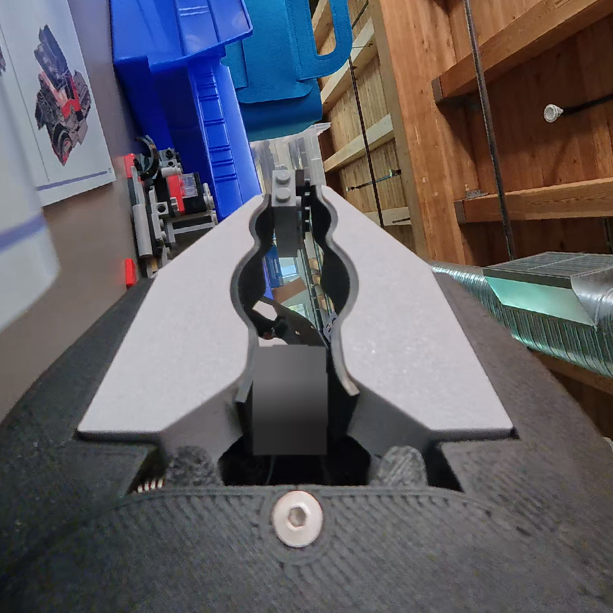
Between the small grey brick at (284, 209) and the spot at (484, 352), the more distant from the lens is the small grey brick at (284, 209).
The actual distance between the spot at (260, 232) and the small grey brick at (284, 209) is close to 19 millimeters.
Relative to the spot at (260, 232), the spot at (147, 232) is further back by 124 millimeters.
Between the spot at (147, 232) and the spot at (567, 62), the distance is 3549 millimeters.
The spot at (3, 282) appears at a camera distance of 37 millimeters.
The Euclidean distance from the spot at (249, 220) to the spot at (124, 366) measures 52 millimeters.
